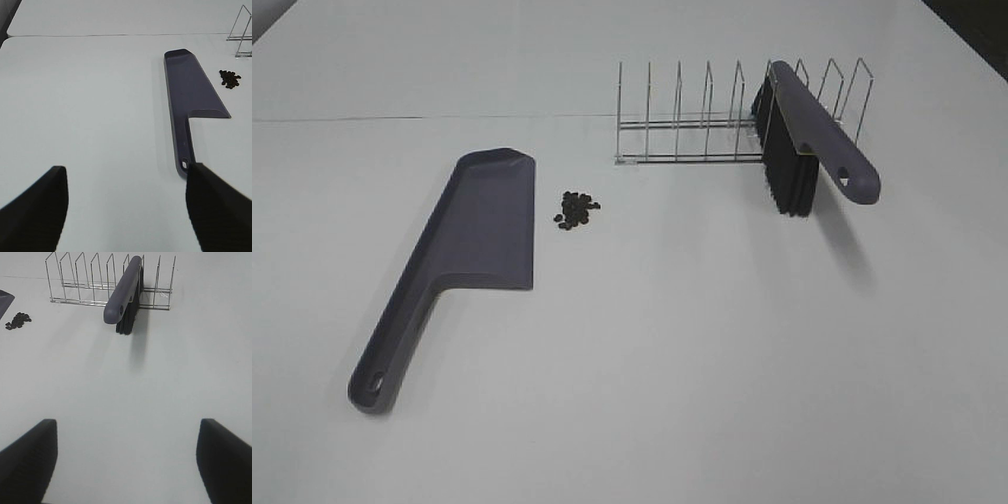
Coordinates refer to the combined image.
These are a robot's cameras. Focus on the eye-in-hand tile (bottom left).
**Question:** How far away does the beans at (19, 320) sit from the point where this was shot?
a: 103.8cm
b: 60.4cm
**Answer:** b: 60.4cm

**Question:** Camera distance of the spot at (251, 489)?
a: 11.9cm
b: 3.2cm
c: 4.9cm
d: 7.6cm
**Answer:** d: 7.6cm

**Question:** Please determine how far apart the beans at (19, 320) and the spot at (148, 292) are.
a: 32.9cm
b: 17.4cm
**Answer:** a: 32.9cm

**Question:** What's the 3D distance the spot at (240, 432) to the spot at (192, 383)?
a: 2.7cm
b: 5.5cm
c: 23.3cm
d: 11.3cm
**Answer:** d: 11.3cm

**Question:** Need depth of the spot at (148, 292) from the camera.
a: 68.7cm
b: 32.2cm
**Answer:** a: 68.7cm

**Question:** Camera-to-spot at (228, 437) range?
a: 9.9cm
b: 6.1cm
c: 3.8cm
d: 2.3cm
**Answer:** a: 9.9cm

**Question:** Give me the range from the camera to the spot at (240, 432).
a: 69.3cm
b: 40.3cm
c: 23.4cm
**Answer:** b: 40.3cm

